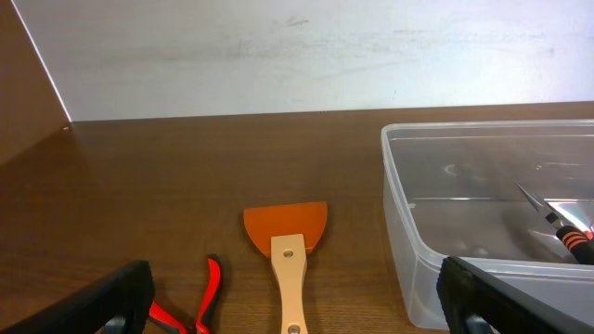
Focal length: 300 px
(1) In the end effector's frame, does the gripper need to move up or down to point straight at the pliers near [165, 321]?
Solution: down
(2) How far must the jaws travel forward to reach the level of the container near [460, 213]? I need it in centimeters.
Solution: 21.5 cm
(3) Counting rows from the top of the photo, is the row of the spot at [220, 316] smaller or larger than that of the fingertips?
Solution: larger
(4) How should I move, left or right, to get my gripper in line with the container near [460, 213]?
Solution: right
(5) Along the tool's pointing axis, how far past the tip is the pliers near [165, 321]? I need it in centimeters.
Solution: 9.6 cm
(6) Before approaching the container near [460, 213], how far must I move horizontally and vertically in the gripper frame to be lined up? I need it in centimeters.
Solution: right by 18.7 cm, then down by 12.7 cm
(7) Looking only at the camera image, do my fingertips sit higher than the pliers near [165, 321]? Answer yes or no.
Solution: yes
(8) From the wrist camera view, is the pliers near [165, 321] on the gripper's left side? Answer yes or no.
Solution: yes
